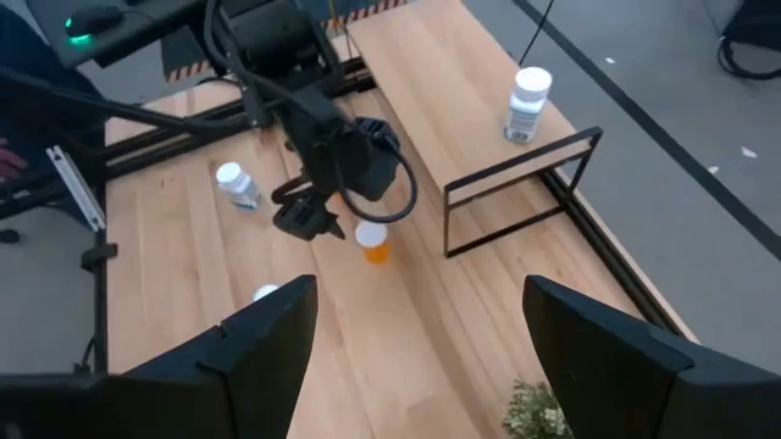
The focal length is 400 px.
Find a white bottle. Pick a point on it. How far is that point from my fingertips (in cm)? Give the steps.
Where the fingertips would meet: at (425, 289), depth ~ 10.9 cm
White bottle: at (532, 77), depth ~ 44.6 cm
Ahead = object depth - fingertip depth = 44.6 - 10.9 = 33.7 cm
Right of the fingertips ~ 15.4 cm
Down from the fingertips ~ -18.2 cm
Straight-line distance = sqrt(ahead**2 + right**2 + down**2) = sqrt(33.7**2 + 15.4**2 + (-18.2)**2) = 41.3 cm
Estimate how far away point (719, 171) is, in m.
1.57
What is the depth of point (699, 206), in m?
1.50
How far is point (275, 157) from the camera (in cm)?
73.7
